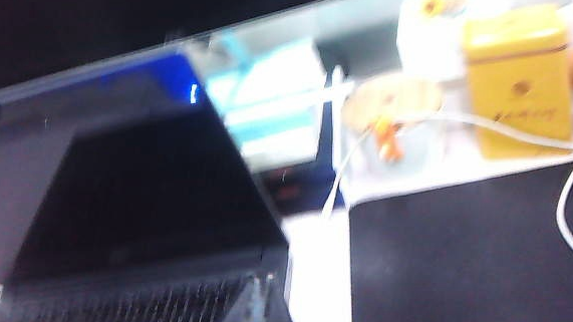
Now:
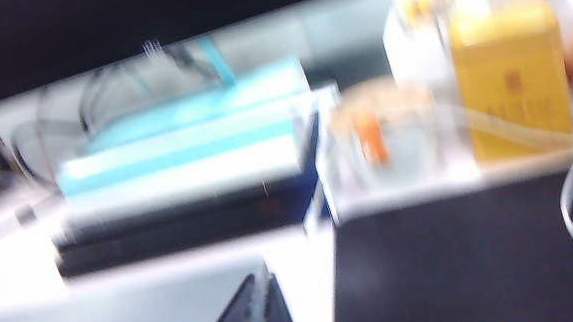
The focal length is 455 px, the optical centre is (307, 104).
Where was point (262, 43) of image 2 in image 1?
[275, 24]
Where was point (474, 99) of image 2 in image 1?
[482, 102]
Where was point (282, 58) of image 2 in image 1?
[297, 40]
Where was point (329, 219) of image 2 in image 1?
[343, 205]
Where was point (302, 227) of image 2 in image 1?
[318, 212]
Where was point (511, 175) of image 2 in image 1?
[511, 172]
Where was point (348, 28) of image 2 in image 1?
[360, 12]
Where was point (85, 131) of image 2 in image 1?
hidden
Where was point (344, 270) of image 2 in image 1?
[359, 257]
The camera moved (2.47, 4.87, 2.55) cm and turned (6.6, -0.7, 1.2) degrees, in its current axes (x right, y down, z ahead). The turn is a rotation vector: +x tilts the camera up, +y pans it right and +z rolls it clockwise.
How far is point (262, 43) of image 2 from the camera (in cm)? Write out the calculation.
Match in image 1: (275, 24)
Lens distortion: small
Without the rotation = (275, 24) rotated by (-6.6, 0.7, -1.2) degrees = (280, 78)
Shift in y = 78 - 43 = 35 px
Pixels from centre = 78 - 104 = -26 px
Depth = (focal length · move down - pixels from centre · move ahead) / shift = (455 · 4.87 - (-26) · 2.55) / 35 = (2215.85 - (-66.3)) / 35 = 2282.15 / 35 = 65.2 cm
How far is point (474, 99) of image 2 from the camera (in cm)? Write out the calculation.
Match in image 1: (482, 102)
Lens distortion: small
Without the rotation = (482, 102) rotated by (-6.6, 0.7, -1.2) degrees = (490, 151)
Shift in y = 151 - 99 = 52 px
Pixels from centre = 151 - 104 = 47 px
Depth = (focal length · move down - pixels from centre · move ahead) / shift = (455 · 4.87 - 47 · 2.55) / 52 = (2215.85 - 119.85) / 52 = 2096 / 52 = 40.3 cm
